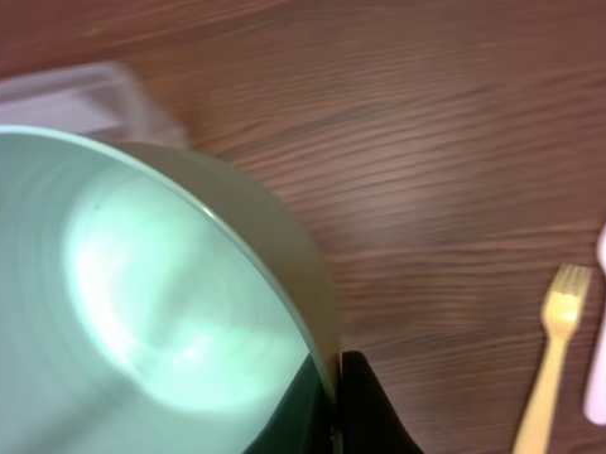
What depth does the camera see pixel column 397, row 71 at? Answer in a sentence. In camera coordinates, pixel column 397, row 71 has a depth of 13.0 inches.
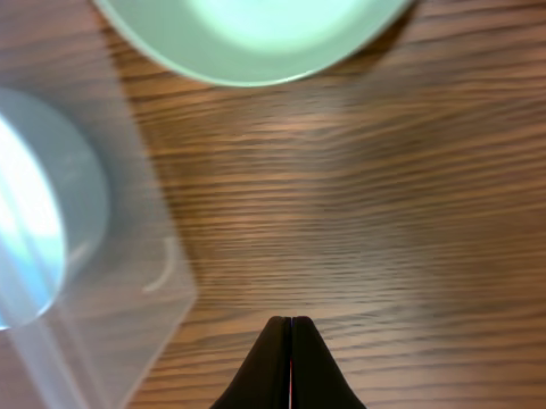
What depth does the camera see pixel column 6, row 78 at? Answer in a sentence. In camera coordinates, pixel column 6, row 78 has a depth of 7.7 inches.
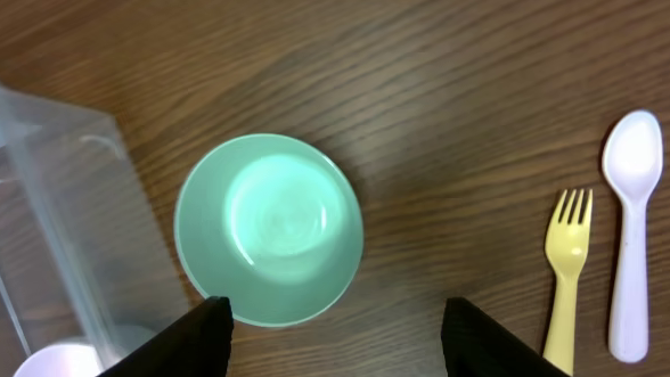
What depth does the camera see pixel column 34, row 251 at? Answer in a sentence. In camera coordinates, pixel column 34, row 251 has a depth of 12.2 inches.
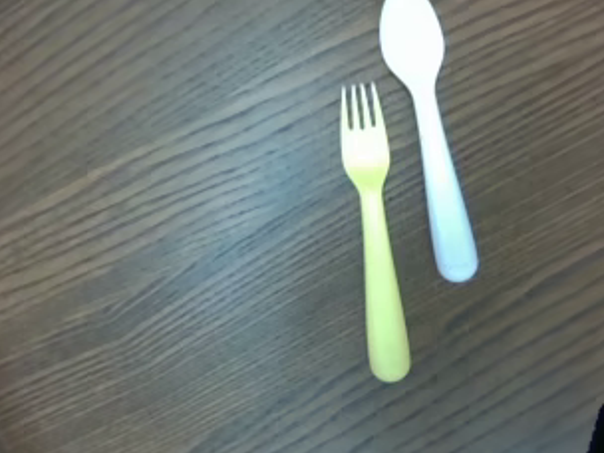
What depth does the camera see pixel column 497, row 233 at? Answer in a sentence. In camera coordinates, pixel column 497, row 233 has a depth of 14.0 inches.
